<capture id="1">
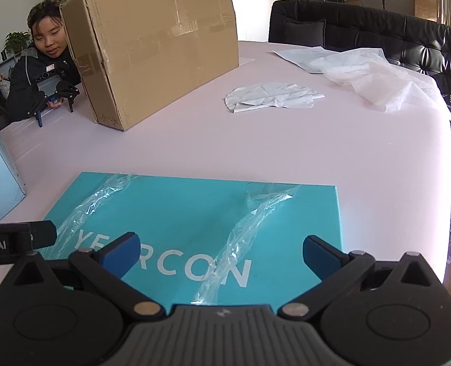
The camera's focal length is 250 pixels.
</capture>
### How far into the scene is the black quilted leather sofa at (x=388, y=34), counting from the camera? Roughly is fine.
Estimated at 127 centimetres.

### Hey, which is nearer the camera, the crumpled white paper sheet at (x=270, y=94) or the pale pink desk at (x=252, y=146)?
That would be the pale pink desk.

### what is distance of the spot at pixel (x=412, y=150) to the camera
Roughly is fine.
Roughly 29 centimetres.

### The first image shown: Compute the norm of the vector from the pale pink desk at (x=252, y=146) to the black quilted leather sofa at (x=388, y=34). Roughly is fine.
My estimate is 175 centimetres.

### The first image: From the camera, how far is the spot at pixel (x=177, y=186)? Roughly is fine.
It's 25 centimetres away.

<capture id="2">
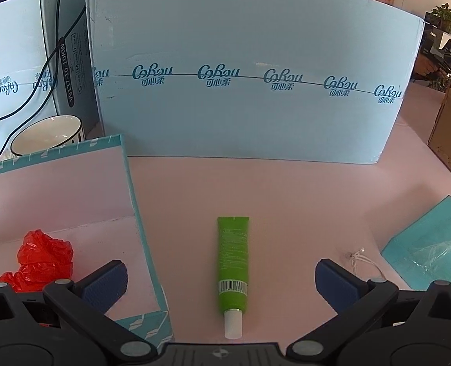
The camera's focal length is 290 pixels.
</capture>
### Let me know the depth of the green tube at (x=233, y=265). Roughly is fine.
Approximately 29 centimetres.

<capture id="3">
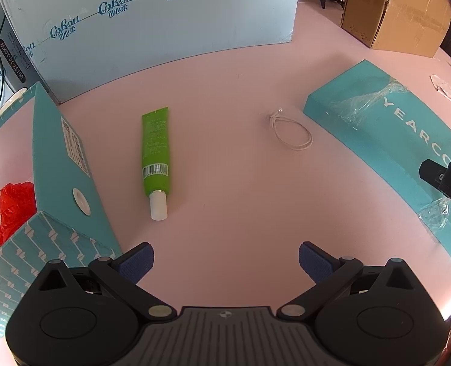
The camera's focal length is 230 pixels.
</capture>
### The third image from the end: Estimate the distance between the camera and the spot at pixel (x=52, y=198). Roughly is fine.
Looks like 32 centimetres.

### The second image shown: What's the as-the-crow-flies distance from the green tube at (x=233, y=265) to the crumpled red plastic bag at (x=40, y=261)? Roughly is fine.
Approximately 19 centimetres.

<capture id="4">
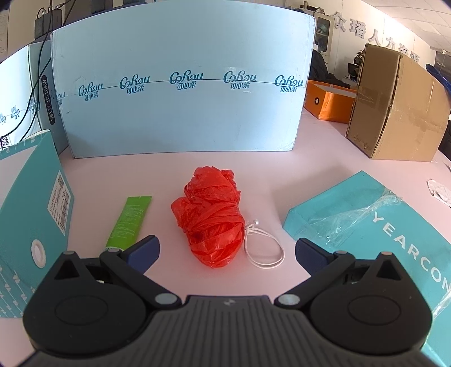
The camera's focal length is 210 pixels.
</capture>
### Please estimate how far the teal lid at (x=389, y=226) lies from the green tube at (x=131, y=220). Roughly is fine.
I'd say 33 centimetres.

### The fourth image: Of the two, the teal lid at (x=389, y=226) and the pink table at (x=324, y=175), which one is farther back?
The pink table lies farther out.

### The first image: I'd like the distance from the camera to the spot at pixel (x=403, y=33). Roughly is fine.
That's 119 centimetres.

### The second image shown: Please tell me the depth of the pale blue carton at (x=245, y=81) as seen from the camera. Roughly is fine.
Looks like 37 centimetres.

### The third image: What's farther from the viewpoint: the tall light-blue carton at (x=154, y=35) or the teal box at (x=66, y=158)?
The tall light-blue carton, it's more distant.

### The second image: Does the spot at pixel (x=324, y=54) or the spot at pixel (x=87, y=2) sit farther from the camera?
the spot at pixel (x=324, y=54)

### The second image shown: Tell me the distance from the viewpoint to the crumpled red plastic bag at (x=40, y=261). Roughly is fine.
It's about 22 centimetres away.

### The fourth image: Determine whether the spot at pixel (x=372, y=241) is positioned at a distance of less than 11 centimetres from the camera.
no

